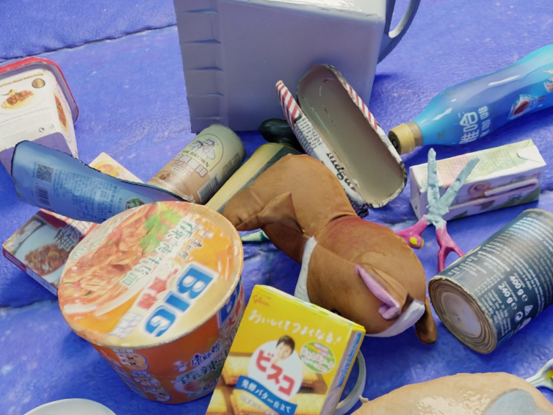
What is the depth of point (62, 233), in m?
0.690
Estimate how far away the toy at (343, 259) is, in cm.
56.7
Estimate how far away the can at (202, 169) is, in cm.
72.7
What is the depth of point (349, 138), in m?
0.635
